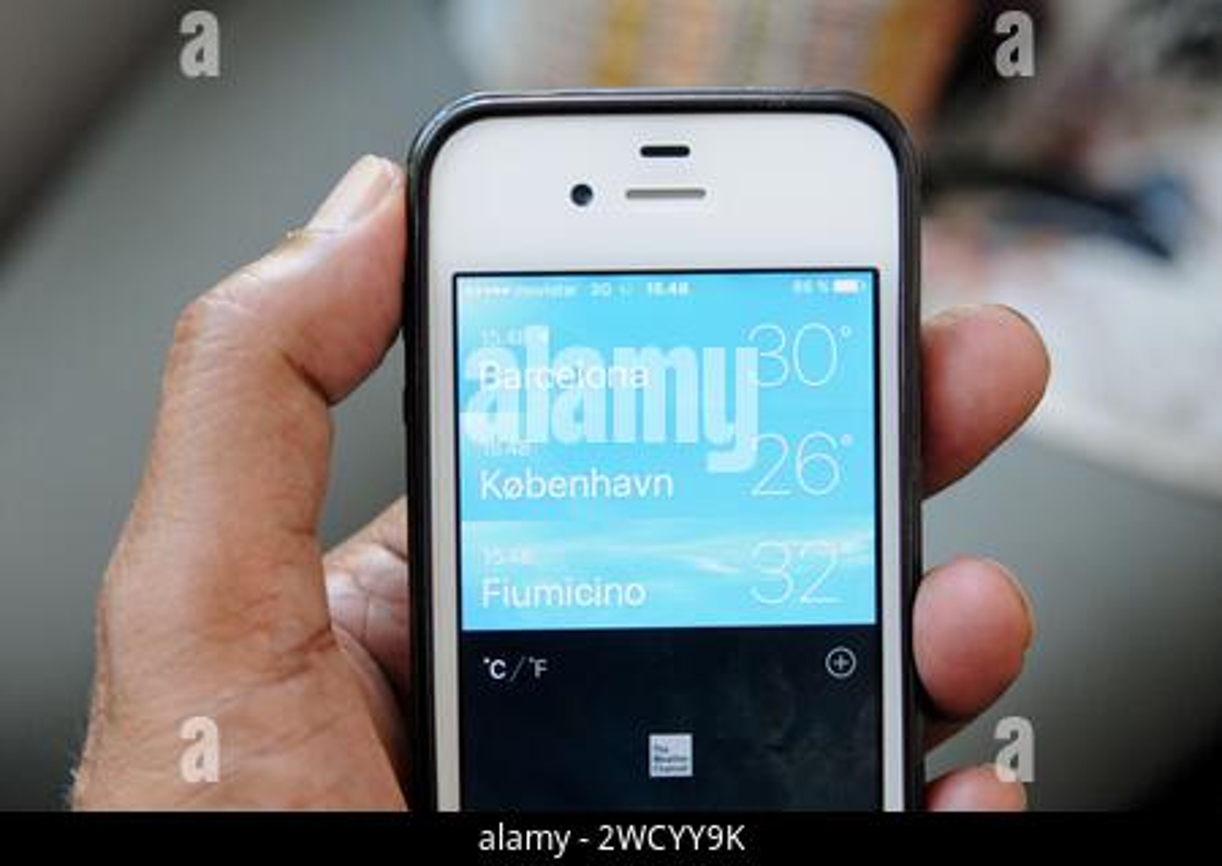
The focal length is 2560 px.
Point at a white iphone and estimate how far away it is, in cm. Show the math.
Position in the image: (661, 454)
Edge pixels: (655, 90), (666, 807)
Size in pixels = sqrt((666 - 655)^2 + (807 - 90)^2) = 717 px
Actual size ≈ 8.4 cm
Distance = focal length * actual size / size in pixels = 2560 * 8.4 / 717 = 30.0 cm
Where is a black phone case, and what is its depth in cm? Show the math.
Position in the image: (419, 351)
Edge pixels: (408, 791), (788, 90)
Size in pixels = sqrt((788 - 408)^2 + (791 - 90)^2) = 797 px
Actual size ≈ 9.3 cm
Distance = focal length * actual size / size in pixels = 2560 * 9.3 / 797 = 29.9 cm
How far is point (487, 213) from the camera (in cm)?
30.1
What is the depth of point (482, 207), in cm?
30.1
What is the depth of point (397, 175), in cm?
30.1
